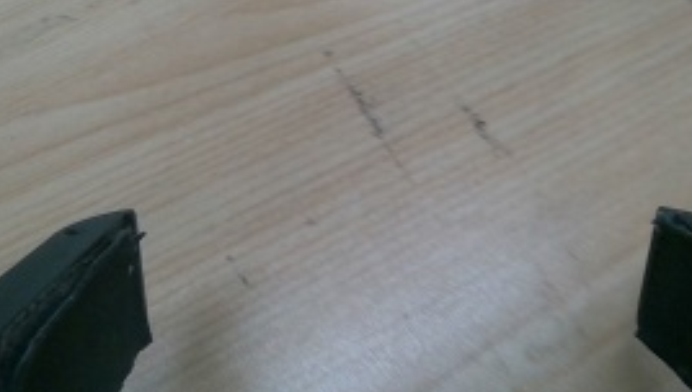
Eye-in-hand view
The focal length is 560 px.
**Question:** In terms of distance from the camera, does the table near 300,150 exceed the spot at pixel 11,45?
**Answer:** No

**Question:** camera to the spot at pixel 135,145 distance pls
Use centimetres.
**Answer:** ~13.4 cm

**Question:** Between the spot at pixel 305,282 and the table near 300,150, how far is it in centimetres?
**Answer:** ~3.2 cm

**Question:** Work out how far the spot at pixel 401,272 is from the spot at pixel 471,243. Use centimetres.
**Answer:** ~1.6 cm

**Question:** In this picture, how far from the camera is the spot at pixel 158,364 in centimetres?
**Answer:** ~11.1 cm

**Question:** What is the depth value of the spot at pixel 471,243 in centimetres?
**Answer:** ~11.8 cm

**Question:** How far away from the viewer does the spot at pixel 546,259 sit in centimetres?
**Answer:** ~11.6 cm

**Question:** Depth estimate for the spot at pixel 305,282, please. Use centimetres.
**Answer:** ~11.7 cm

